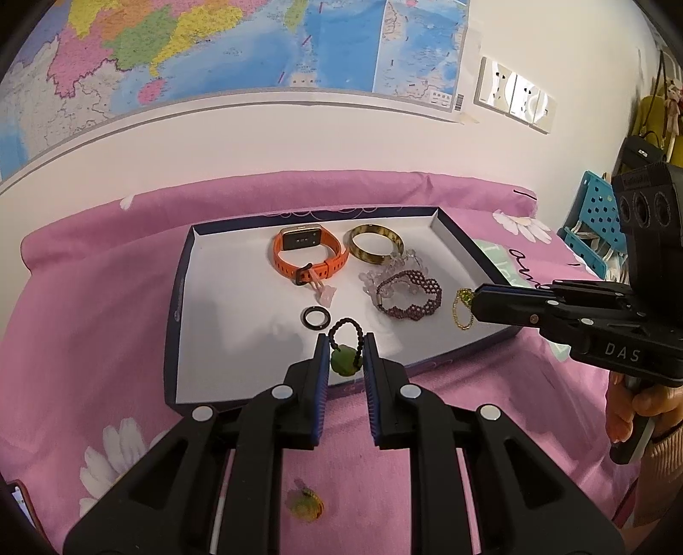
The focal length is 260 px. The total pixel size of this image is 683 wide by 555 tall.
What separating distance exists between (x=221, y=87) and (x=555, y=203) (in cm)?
82.8

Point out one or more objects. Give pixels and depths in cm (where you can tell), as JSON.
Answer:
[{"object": "orange watch", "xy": [309, 254], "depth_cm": 26.3}, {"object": "maroon beaded bracelet", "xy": [410, 299]}, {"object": "green charm", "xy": [345, 360], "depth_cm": 12.0}, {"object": "blue perforated basket", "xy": [591, 218]}, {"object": "wall map", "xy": [192, 51]}, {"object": "small yellow trinket", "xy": [305, 503]}]

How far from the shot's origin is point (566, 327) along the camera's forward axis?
91 millimetres

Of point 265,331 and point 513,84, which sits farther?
point 513,84

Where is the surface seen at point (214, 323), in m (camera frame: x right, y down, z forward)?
(-0.105, 0.039, 0.191)

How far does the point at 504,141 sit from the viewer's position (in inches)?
14.99

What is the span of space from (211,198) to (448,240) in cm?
30.1

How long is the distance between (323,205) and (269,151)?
10.3 cm

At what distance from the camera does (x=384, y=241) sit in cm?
29.7

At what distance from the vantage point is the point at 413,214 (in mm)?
314

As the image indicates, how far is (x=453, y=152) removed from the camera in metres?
0.374

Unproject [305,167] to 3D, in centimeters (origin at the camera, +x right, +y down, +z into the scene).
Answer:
(-5.1, -14.3, 32.6)

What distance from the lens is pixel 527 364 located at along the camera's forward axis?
193mm

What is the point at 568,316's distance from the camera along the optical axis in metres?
0.094

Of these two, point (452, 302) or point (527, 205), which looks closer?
point (452, 302)

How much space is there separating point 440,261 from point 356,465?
0.751ft

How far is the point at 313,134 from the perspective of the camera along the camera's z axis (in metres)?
0.299

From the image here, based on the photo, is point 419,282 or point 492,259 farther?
point 492,259
